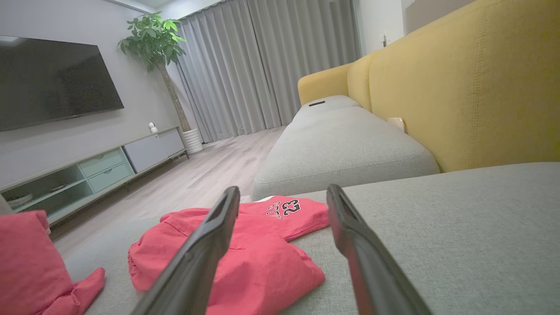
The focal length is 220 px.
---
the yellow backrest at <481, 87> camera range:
0.4 metres.
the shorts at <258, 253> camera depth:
0.2 metres.
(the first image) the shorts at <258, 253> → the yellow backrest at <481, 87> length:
0.6 metres.
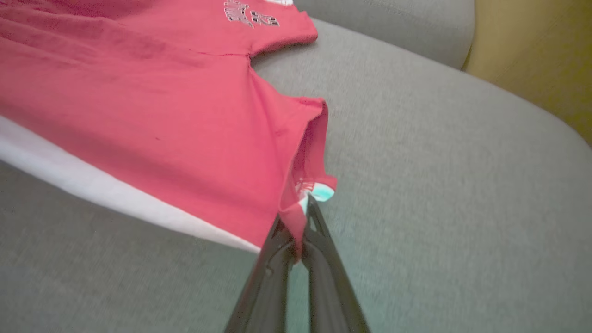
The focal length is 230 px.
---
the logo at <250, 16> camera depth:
0.3 metres.
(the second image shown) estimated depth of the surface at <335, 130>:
0.2 metres.
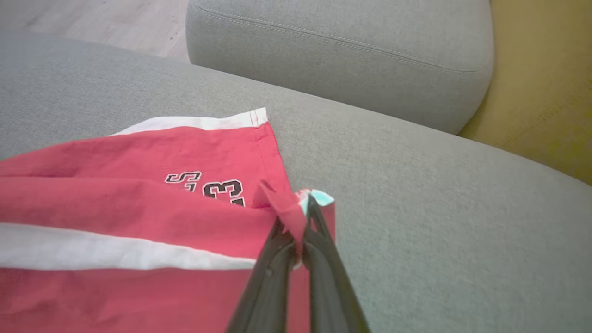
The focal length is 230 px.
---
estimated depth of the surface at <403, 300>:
0.2 metres.
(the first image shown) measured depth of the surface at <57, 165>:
1.7 metres.
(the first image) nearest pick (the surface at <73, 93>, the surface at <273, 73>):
The surface at <73, 93>.
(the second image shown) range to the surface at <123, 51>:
0.2 metres.
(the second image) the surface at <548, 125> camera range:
0.3 metres.
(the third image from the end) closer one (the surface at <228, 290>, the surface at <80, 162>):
The surface at <228, 290>.
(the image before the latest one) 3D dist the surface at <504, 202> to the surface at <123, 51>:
0.4 metres.
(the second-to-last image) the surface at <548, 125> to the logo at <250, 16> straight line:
0.4 metres.
